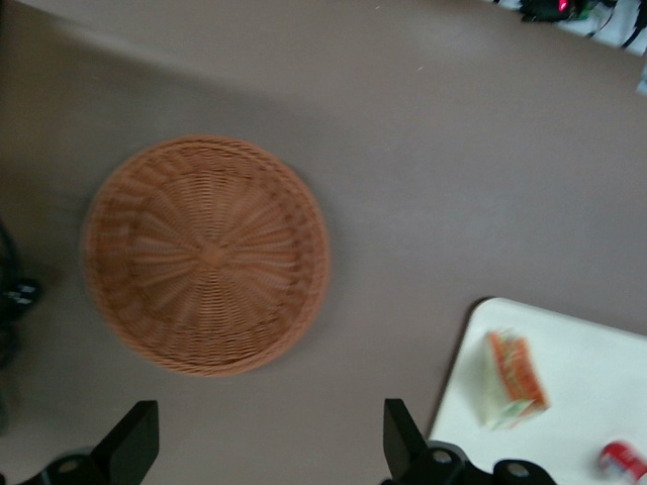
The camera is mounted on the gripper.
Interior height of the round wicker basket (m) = 0.041 m
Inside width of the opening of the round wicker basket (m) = 0.273 m
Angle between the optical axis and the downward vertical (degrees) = 7 deg
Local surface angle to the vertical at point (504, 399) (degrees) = 0 deg
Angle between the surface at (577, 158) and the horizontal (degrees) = 0 deg
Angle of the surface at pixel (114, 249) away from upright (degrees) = 47 deg
